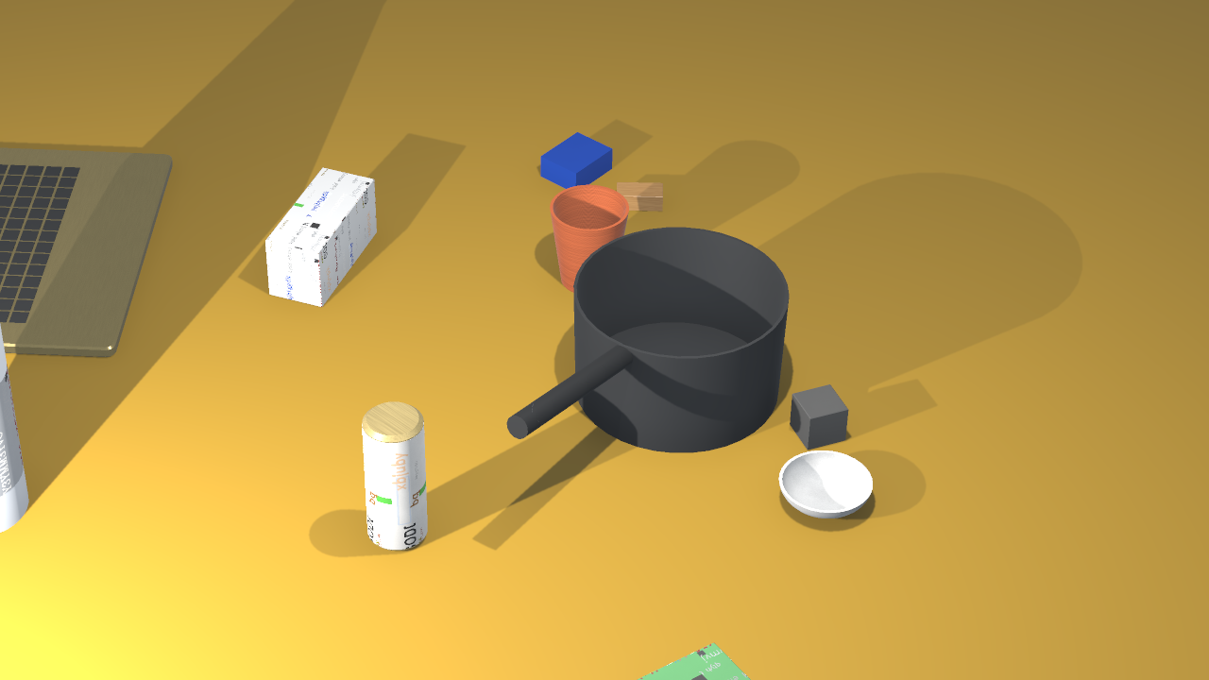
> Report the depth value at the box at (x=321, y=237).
252 cm or so.
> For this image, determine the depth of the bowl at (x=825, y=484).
Somewhere near 235 cm.
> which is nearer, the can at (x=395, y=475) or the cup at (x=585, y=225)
It looks like the can is nearer.
